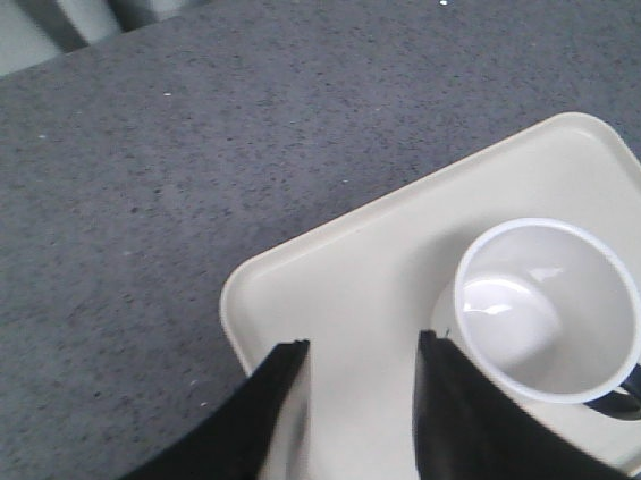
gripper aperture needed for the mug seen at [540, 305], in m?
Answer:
Approximately 0.098 meters
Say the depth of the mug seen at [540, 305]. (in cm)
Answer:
Approximately 35.8 centimeters
